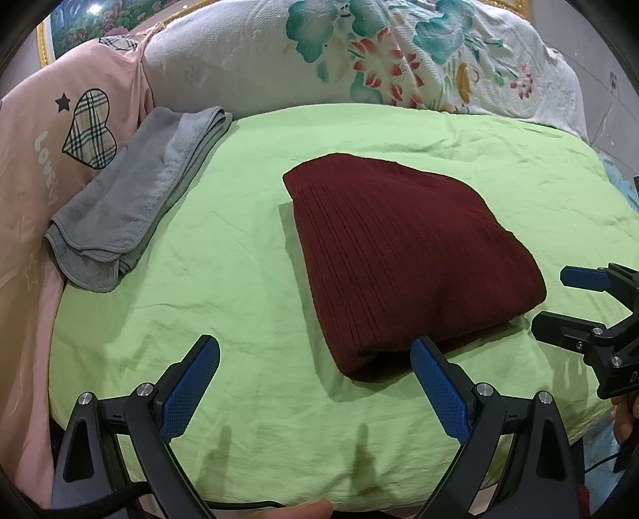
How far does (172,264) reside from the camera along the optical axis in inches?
11.70

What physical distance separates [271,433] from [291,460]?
2.8 centimetres

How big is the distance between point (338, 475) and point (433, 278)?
168 mm

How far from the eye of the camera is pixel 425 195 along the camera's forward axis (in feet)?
0.770

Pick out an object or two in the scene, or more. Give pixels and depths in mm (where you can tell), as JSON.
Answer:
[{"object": "white floral bedcover", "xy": [380, 60], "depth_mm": 411}, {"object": "folded grey towel", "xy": [132, 204], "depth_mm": 326}, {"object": "light green sheet", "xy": [224, 288], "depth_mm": 262}, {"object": "dark red ribbed knit garment", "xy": [403, 256], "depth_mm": 174}, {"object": "plaid heart", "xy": [92, 133]}]

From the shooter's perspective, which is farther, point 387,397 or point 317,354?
point 317,354

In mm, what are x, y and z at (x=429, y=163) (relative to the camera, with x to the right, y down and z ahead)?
(208, -188, 384)

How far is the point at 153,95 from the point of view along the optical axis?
0.453m

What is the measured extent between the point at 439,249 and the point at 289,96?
1.780 feet

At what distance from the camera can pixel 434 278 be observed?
0.542ft

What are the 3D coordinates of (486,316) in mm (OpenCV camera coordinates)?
(143, 41, 167)

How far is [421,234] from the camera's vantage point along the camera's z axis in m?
0.184

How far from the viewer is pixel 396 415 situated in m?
0.164

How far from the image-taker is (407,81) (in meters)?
0.443

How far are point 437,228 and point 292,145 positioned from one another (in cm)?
34.9

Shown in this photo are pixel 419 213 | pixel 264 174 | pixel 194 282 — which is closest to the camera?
pixel 419 213

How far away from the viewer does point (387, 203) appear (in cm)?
21.3

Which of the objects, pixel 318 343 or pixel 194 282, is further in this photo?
pixel 194 282
